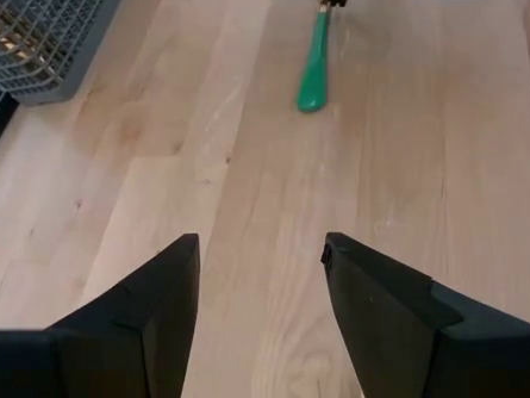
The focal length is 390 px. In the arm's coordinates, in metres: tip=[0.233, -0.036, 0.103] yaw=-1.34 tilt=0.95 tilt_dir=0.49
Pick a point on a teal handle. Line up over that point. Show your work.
Teal handle: at (312, 94)
Spot straight below the gripper: (322, 334)
Gap right in the picture ≈ 0.016 m (measured in the arm's xy plane; from this camera angle, the point appears left of the landing spot)
Gap up in the picture ≈ 0.163 m
Picture right, in the arm's axes = (cos(yaw), sin(yaw)) = (cos(-1.34), sin(-1.34)) = (0.229, -0.973)
Picture up, in the arm's axes = (-sin(yaw), cos(yaw)) = (0.973, 0.229)
Move = gap right * picture right + gap up * picture up = 0.016 * (0.229, -0.973) + 0.163 * (0.973, 0.229) = (0.162, 0.022) m
Goal = tip + move = (0.233, -0.036) + (0.162, 0.022) = (0.395, -0.014) m
Distance to move = sqrt(0.162^2 + 0.022^2) = 0.163 m
Lined up to begin with (within 0.02 m)? 0.163 >= 0.02, so no
